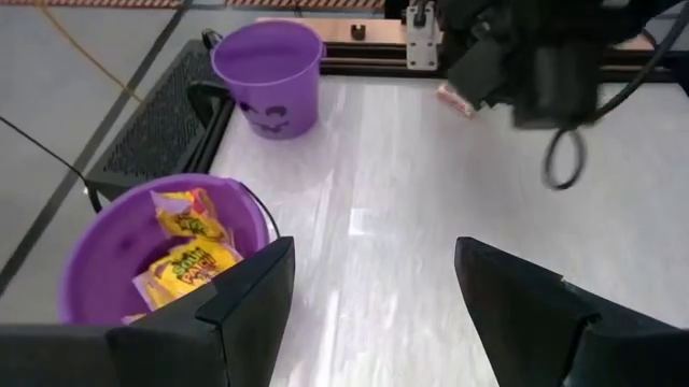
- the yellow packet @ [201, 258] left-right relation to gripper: left
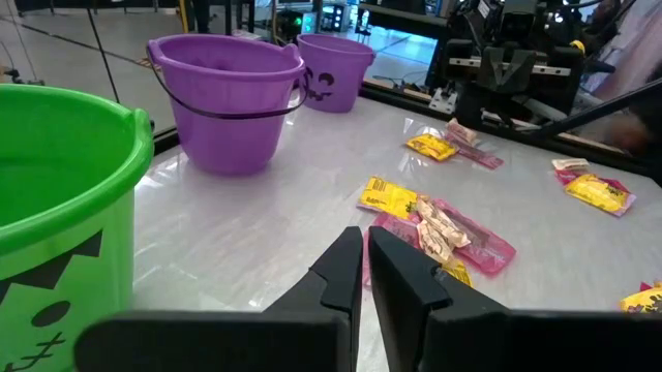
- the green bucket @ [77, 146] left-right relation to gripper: left
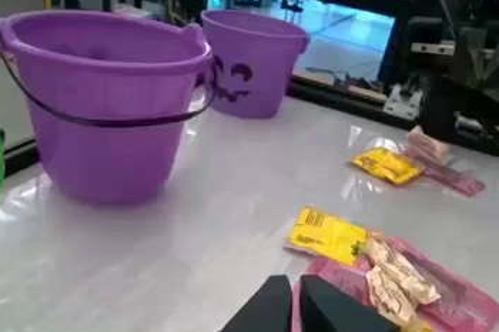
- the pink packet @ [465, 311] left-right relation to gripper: right
